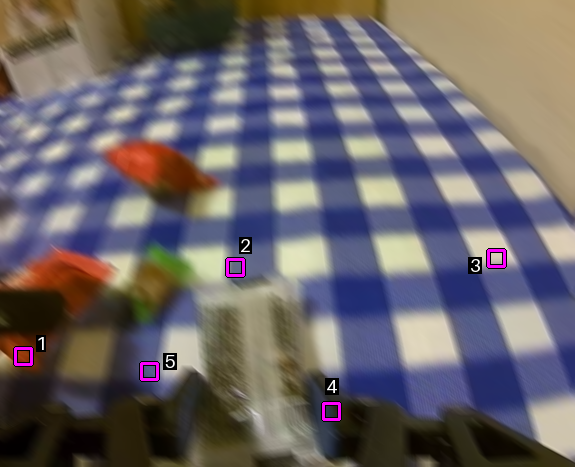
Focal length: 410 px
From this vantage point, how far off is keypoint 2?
Keypoint 2 sits about 22.3cm away.
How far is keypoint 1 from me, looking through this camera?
It's roughly 14.3cm from the lens.
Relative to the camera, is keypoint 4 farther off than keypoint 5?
nope
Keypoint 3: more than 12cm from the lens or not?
yep
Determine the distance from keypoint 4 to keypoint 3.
The distance is about 16.5cm.
